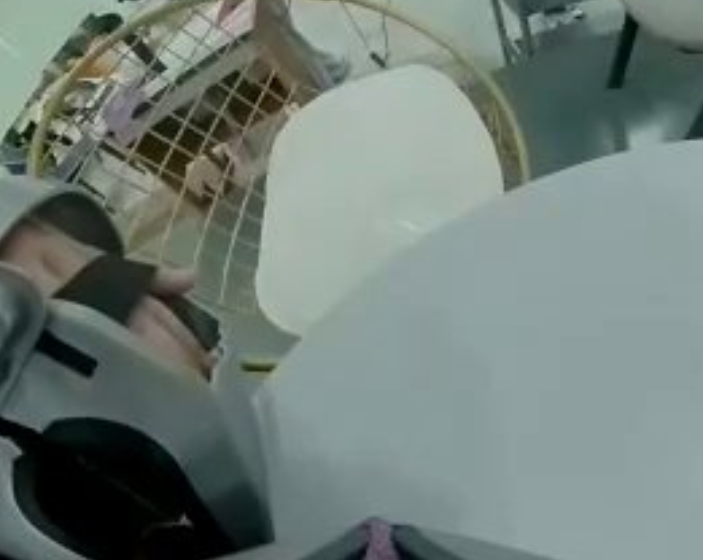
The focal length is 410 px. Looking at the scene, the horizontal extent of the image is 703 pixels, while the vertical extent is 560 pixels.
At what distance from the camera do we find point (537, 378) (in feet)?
0.430

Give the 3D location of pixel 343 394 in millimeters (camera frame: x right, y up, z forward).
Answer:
(-4, -47, 163)

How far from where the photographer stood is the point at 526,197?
0.164m

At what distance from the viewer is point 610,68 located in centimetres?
108.2

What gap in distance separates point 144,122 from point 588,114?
1305mm

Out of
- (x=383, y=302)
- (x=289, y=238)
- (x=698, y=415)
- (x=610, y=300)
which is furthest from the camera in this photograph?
(x=289, y=238)

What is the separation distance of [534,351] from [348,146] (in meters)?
0.455

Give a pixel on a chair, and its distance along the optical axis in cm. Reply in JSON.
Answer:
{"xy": [348, 184], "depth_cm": 50.7}

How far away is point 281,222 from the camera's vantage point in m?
0.523

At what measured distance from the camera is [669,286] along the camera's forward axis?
4.81 inches

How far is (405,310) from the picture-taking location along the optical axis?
0.548 feet

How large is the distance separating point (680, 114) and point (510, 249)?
1.216 metres

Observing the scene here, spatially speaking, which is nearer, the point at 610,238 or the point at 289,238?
the point at 610,238

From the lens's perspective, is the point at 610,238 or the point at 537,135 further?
the point at 537,135

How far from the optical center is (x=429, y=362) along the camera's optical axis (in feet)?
0.500

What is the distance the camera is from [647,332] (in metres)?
0.119

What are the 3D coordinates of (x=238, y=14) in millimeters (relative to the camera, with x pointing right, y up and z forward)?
(-335, 779, 1102)
